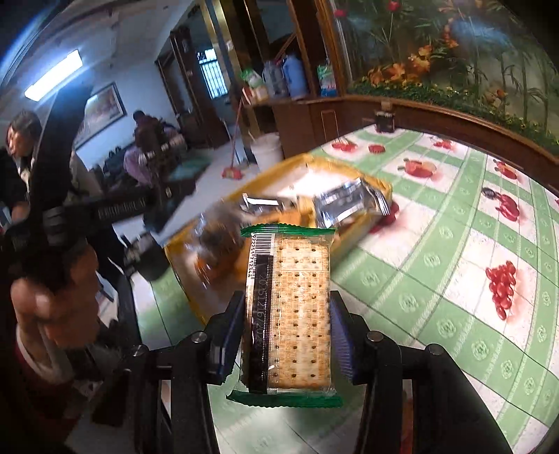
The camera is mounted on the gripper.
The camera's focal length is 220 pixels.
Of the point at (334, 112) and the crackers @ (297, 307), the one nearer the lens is the crackers @ (297, 307).
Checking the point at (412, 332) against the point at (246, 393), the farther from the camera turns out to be the point at (412, 332).
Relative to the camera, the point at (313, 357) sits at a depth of 9.5 cm.
